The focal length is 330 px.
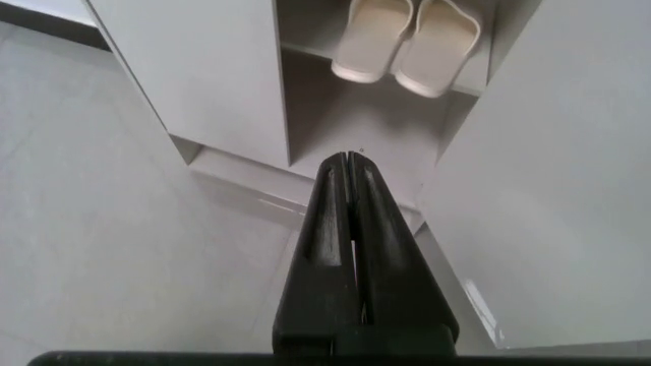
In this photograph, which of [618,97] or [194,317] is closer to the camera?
[618,97]

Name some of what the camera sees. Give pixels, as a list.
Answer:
- slippers (408,35)

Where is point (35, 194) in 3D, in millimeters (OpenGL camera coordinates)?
(-720, -34, -826)

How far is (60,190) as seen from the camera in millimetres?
829

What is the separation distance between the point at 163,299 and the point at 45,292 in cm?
26.2

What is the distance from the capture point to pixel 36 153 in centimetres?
89.5

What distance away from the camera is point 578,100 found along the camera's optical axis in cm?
23.5

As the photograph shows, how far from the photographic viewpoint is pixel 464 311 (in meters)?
0.67

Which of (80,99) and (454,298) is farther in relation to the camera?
(80,99)

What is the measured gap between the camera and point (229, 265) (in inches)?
28.63

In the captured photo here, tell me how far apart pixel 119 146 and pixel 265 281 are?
0.56 metres

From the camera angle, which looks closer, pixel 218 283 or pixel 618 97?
pixel 618 97

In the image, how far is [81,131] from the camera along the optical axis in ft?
3.04

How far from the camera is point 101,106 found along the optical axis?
968mm

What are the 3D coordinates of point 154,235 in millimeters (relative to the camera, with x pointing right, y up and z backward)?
(-389, -125, -765)

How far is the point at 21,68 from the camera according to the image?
1.01 metres

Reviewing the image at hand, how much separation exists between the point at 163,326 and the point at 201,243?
0.602ft

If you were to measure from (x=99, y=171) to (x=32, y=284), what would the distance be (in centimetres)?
29.1
